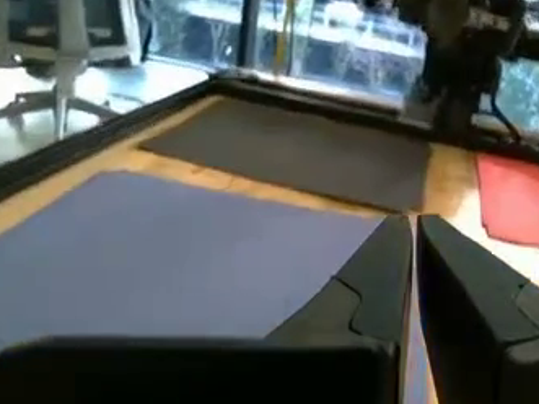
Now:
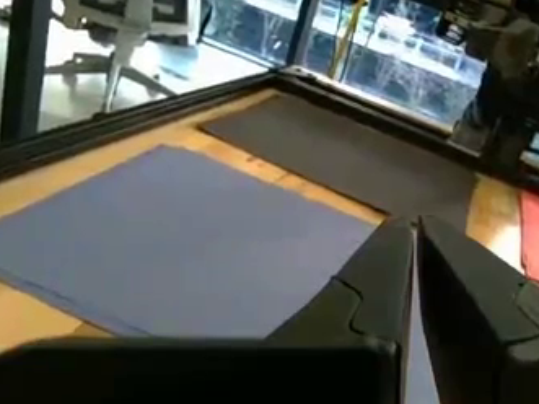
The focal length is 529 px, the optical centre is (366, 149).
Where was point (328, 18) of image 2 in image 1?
[273, 15]
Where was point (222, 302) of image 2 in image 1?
[180, 317]
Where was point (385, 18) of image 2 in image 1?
[332, 6]
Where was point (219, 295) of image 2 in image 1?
[177, 311]
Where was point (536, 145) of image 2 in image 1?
[484, 107]
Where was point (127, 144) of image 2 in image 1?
[66, 176]
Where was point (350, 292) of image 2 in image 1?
on the gripper
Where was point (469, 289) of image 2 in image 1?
on the gripper
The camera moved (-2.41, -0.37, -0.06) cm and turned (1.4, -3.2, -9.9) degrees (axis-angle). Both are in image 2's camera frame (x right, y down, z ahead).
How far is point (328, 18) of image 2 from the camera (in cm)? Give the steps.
In image 1: (273, 15)
Lens distortion: small
Corrected for the turn = (273, 15) rotated by (-1.4, 3.2, 9.9) degrees = (326, 18)
Disparity in x = 326 - 328 = -2 px, too small to triangulate
Depth: about 348.4 cm
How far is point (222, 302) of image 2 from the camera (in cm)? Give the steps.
In image 1: (180, 317)
Lens distortion: small
Corrected for the turn = (180, 317) rotated by (-1.4, 3.2, 9.9) degrees = (185, 296)
Disparity in x = 185 - 222 = -37 px
Pixels from centre = 185 - 366 = -181 px
Depth = (focal length * move right - pixels from centre * move ahead) / disparity = (529 * (-2.41) - (-181) * (-0.06)) / (-37) = (-1274.89 - 10.86) / (-37) = -1285.75 / (-37) = 34.8 cm
